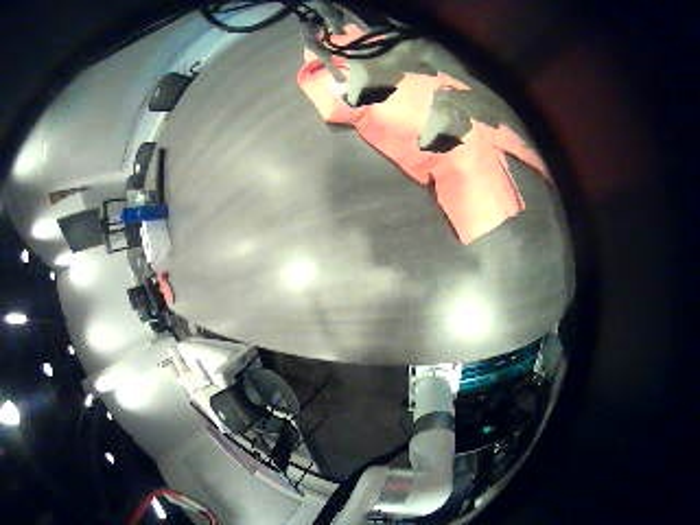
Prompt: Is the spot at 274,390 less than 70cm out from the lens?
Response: No

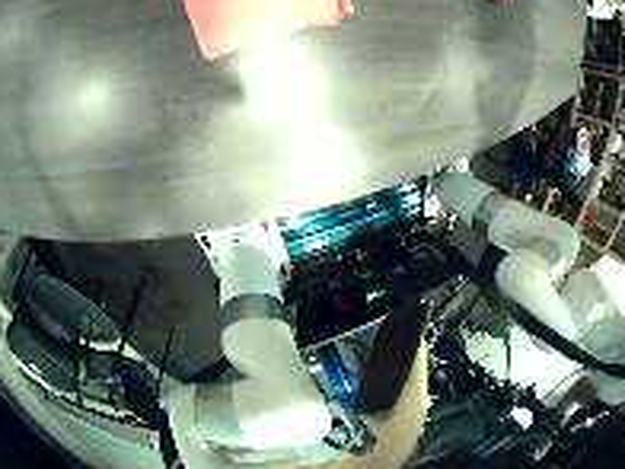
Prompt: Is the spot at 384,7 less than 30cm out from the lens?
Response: Yes

